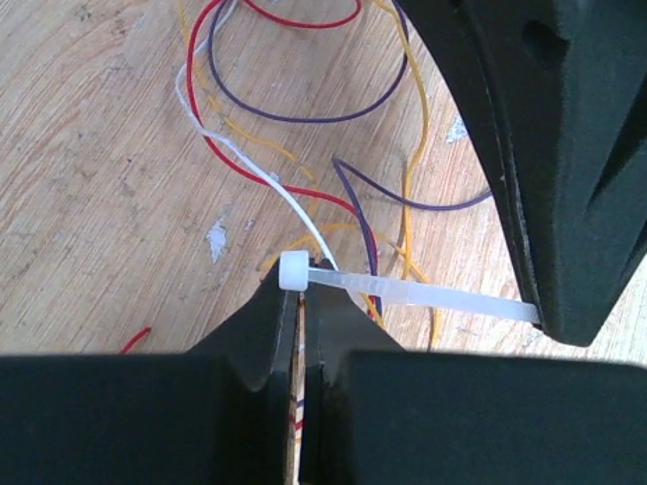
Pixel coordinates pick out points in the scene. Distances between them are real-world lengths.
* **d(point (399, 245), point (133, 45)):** 15 cm
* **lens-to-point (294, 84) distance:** 24 cm
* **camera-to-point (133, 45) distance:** 24 cm
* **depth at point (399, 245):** 23 cm
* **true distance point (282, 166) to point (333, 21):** 8 cm
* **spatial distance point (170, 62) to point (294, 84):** 6 cm
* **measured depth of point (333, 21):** 25 cm
